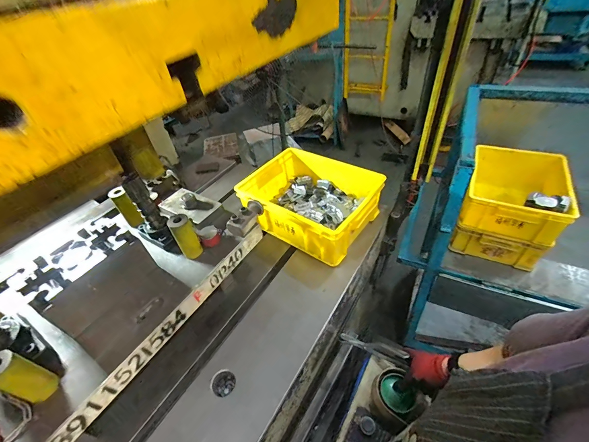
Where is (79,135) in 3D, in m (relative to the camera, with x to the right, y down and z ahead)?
(-0.171, -0.068, 0.224)

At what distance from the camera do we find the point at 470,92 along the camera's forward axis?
1.107 m

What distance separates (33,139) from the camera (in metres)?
0.201

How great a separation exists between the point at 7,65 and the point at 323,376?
870 millimetres

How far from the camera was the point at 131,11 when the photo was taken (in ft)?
0.748

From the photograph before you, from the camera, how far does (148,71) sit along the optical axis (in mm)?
253

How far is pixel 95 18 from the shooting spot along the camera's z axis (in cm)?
21.0

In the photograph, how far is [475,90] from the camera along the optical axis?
107.9 centimetres

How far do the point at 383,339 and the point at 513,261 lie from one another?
684mm

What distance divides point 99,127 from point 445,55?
26.80 inches

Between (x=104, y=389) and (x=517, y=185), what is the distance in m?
1.506

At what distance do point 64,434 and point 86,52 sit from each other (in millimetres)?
507

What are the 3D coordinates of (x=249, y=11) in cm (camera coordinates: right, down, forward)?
(-5.2, -24.1, 32.4)

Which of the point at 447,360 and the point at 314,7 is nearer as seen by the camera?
the point at 314,7

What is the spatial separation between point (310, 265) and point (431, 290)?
595 mm

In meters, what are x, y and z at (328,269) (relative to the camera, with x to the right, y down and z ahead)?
(0.086, 0.121, 0.710)

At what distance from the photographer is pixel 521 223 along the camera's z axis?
0.843 m

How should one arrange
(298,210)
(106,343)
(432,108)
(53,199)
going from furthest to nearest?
(298,210) > (432,108) > (106,343) > (53,199)

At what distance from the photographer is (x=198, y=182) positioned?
111.0cm

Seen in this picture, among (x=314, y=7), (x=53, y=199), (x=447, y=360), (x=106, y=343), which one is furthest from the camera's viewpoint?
(x=447, y=360)

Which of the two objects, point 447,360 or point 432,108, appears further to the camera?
point 432,108

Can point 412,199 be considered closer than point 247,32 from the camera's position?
No

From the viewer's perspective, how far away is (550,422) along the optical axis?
0.643ft
